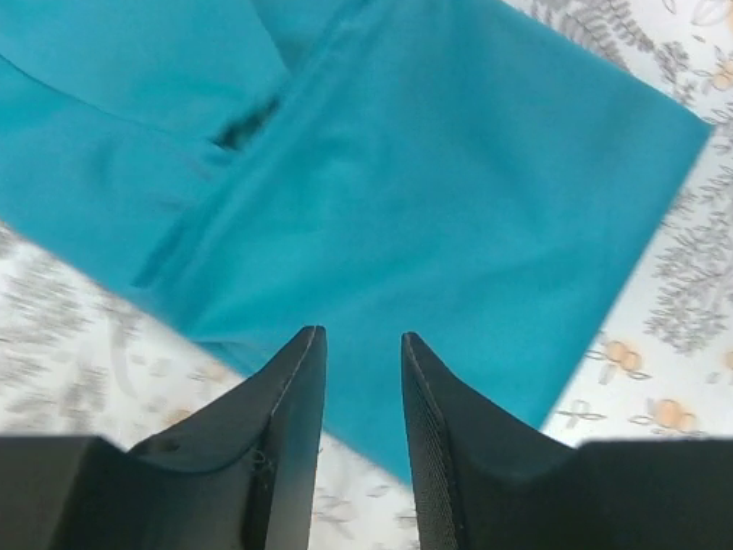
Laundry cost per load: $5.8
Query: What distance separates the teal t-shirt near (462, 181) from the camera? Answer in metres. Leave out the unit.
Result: 0.266
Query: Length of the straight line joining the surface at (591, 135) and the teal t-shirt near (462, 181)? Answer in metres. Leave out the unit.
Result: 0.068
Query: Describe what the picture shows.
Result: A piece of teal fabric, partly folded, lies on a white surface with a grey and orange botanical print, with two dark gripper fingers in the foreground.
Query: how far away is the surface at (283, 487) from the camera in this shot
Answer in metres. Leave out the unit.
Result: 0.083
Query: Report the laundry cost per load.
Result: The laundry cost per load is $5.8.
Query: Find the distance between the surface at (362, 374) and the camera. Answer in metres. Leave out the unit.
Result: 0.252
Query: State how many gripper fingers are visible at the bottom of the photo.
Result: There are two gripper fingers visible.
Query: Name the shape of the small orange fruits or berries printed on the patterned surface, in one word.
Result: Round
